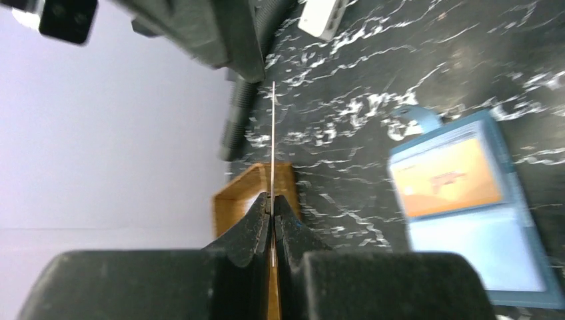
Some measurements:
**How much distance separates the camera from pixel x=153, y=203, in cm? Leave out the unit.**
66.8

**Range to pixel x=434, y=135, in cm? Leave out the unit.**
27.9

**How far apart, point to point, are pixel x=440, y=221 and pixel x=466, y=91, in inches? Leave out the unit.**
4.9

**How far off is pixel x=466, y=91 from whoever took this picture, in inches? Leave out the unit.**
10.4

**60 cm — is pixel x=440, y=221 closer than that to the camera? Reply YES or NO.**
YES.

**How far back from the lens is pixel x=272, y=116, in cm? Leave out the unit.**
57.0

